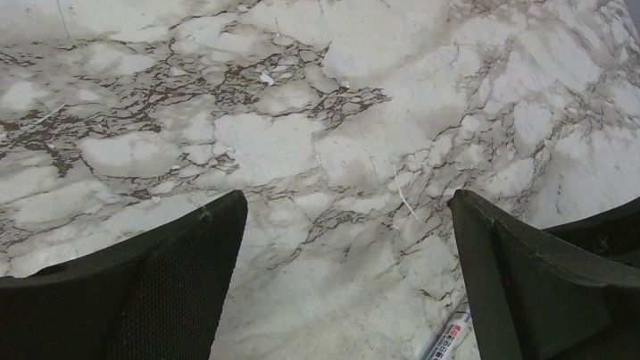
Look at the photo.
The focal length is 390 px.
Prompt: Relative to the TCP, is the silvery-grey pen off to the right? Return a boolean.
Response: True

